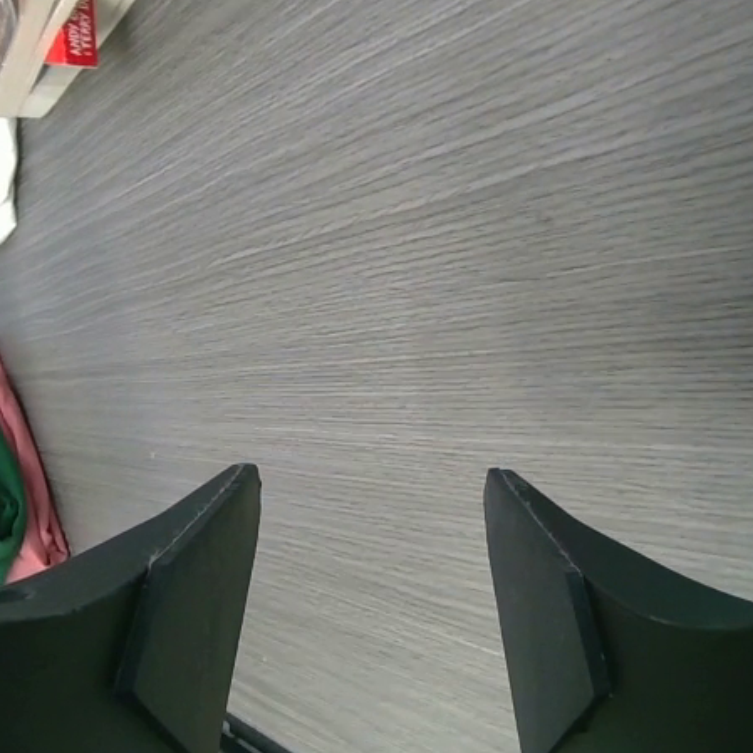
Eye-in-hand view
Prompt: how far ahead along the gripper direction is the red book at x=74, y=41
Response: 9.3 inches.

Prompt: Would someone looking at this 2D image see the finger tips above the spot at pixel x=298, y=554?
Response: Yes.

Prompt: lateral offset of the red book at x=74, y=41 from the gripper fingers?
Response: 5.5 inches left.

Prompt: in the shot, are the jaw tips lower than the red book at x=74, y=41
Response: Yes.

